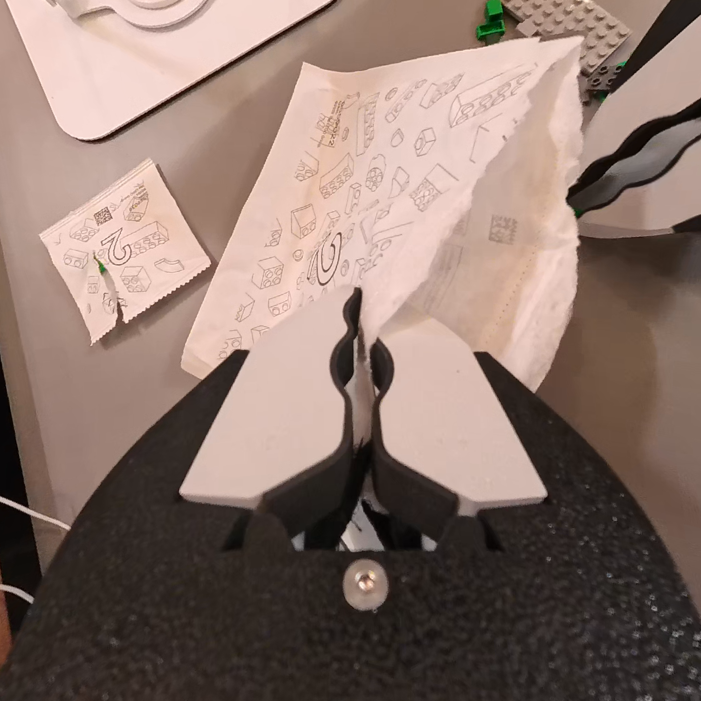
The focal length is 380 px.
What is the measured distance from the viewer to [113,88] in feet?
0.824

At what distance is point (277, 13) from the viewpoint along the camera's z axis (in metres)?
0.233

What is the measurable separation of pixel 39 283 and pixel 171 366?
4.47 inches

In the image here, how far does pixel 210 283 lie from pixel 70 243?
9.9cm

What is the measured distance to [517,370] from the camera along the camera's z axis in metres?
0.127

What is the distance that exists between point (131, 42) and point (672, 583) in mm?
369

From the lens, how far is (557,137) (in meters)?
0.116

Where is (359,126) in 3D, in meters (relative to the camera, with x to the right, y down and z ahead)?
(0.005, -0.118, 0.188)

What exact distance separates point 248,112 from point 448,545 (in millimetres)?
272

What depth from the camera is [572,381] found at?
210mm

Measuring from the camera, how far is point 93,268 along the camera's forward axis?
248mm

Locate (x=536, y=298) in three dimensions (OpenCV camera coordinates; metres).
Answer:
(0.064, -0.019, 0.127)

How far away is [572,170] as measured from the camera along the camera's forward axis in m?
0.119

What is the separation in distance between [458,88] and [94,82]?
263 millimetres

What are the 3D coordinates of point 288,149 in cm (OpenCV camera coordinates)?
(-3.6, -12.0, 21.6)

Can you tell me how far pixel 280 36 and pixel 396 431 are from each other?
0.281 m

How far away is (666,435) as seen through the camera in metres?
0.202

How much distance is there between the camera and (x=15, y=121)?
0.875ft
